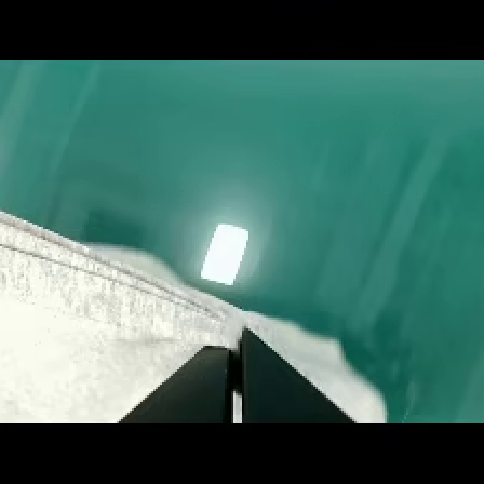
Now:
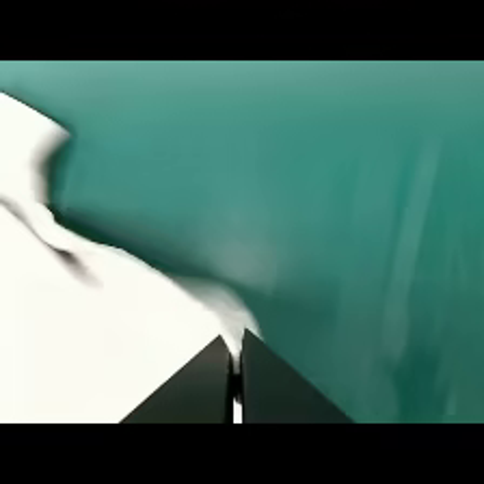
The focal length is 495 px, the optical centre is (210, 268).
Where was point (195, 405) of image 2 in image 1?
on the gripper
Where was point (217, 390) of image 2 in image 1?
on the gripper
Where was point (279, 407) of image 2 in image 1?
on the gripper
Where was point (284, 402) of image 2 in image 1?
on the gripper
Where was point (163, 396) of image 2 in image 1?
on the gripper
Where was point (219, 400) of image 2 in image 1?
on the gripper
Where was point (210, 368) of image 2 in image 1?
on the gripper
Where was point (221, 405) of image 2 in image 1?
on the gripper
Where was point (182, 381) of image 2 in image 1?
on the gripper
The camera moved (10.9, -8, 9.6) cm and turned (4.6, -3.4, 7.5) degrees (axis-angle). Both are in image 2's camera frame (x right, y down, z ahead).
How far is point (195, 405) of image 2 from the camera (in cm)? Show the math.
Same point in image 1: it moves with the camera, so can't triangulate
Estimated depth: about 11.5 cm
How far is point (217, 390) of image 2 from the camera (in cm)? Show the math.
Same point in image 1: it moves with the camera, so can't triangulate
Estimated depth: about 12.4 cm
